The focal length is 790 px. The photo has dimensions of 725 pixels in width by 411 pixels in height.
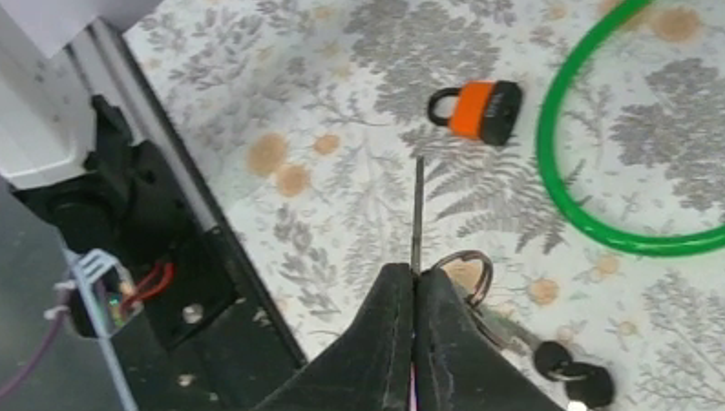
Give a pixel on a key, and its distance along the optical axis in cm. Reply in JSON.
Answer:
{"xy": [415, 216], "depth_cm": 55.0}

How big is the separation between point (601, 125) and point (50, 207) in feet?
1.25

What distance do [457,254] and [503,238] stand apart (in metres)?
0.03

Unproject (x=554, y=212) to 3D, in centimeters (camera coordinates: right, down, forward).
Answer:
(12.8, 0.5, 51.8)

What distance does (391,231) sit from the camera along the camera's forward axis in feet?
1.87

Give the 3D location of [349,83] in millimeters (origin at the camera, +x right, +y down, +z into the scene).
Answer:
(-9, -100, 648)

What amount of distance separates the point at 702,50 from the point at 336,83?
0.939ft

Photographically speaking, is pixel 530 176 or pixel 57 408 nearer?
pixel 530 176

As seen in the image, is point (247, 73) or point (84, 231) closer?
point (84, 231)

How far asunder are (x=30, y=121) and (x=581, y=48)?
369 mm

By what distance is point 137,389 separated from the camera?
607mm

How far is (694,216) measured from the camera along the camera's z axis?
0.47 meters

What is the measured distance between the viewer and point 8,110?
48.3 cm

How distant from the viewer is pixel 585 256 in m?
0.50

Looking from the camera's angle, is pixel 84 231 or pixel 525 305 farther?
pixel 84 231

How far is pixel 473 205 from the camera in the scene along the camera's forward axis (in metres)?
0.55

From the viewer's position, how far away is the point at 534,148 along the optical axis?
545 mm

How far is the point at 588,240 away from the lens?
0.50 metres
